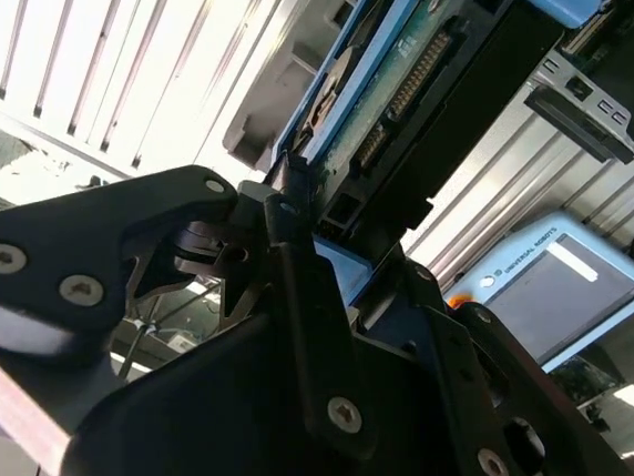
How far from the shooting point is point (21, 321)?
2.36 inches

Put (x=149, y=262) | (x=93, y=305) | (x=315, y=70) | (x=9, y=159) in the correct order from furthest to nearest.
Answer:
(x=9, y=159) → (x=315, y=70) → (x=149, y=262) → (x=93, y=305)

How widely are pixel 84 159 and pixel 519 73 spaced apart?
20.96 inches

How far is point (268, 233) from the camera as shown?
0.344ft

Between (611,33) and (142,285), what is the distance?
506mm

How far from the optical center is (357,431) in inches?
2.56

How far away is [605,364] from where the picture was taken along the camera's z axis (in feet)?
6.025

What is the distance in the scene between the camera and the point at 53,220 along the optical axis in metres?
0.075

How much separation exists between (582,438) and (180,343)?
6.207 feet

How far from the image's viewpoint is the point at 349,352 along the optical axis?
78 millimetres

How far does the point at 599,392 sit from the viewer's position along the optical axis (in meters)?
1.873

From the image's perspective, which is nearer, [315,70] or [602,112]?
[602,112]

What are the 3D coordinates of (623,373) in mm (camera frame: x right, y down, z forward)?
(1340, 591, 1964)

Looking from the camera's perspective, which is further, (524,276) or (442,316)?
(524,276)

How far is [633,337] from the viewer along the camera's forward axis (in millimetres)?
1837

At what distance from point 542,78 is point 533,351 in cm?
47.4

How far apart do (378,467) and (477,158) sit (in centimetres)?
50.3

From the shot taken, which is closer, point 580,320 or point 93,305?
point 93,305

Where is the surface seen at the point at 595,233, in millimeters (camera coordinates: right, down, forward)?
(342, -6, 546)

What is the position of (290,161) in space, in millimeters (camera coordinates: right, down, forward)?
(-9, -27, 153)

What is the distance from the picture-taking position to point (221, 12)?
0.432m

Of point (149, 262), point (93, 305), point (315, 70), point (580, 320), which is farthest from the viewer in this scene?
point (580, 320)

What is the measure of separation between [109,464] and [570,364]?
83.22 inches
